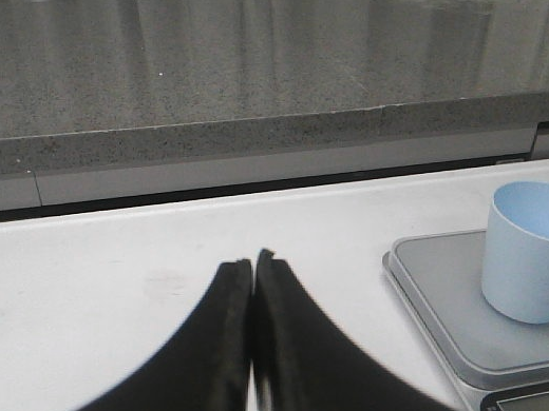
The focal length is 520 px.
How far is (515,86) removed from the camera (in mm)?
617

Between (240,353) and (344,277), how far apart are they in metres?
0.402

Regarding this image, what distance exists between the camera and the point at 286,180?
60.5 centimetres

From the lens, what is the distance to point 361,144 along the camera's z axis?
0.601 m

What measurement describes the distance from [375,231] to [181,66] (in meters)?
0.333

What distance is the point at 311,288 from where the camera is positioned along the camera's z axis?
468 mm

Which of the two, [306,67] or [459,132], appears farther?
[306,67]

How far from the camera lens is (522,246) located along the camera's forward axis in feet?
1.144

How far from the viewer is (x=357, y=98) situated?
581 mm

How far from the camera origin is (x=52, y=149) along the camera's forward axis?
50.2 cm

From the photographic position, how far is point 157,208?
0.564 metres

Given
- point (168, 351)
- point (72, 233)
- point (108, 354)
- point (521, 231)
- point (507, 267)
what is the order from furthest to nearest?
1. point (72, 233)
2. point (108, 354)
3. point (507, 267)
4. point (521, 231)
5. point (168, 351)

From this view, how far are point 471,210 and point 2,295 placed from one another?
18.58 inches

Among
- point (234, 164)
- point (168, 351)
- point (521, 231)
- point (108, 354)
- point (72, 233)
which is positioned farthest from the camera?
point (234, 164)

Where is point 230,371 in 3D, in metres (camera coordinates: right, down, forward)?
(-0.006, 0.024, 0.077)

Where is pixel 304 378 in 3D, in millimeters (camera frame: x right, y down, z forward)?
(4, 23, 72)

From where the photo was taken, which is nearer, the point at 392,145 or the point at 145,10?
the point at 392,145

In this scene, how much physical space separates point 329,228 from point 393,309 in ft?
0.395

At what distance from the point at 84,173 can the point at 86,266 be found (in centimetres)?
10.6

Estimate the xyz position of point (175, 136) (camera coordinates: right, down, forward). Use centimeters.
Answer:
(-10.2, -7.1, 52.6)

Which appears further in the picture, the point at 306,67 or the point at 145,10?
the point at 145,10

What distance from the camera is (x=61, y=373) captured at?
0.386 m

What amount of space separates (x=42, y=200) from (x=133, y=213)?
9.6 centimetres
